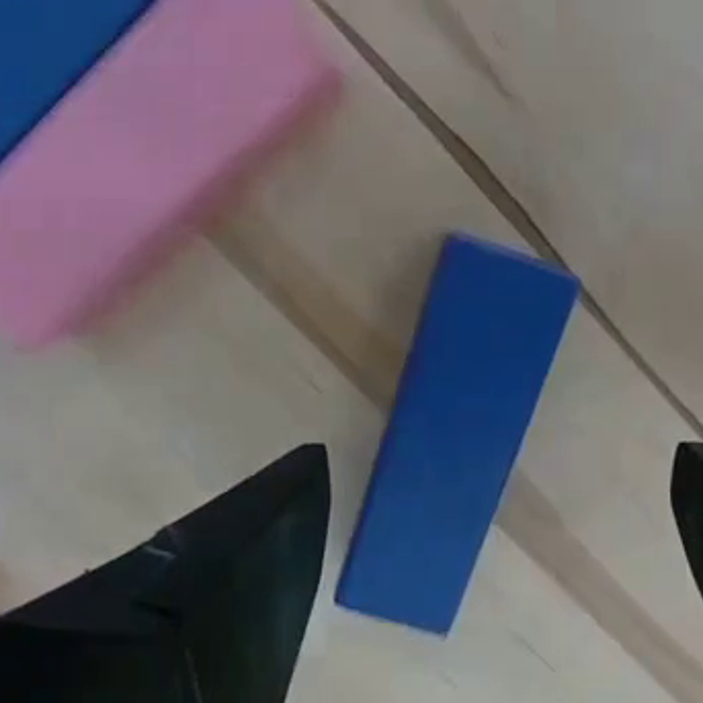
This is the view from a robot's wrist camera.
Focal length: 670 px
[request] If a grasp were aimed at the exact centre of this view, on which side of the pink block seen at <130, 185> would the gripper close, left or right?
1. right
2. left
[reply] 1
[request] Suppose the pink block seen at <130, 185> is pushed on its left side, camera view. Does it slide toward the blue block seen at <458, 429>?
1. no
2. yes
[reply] 2
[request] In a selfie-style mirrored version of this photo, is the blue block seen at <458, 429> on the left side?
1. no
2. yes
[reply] 2
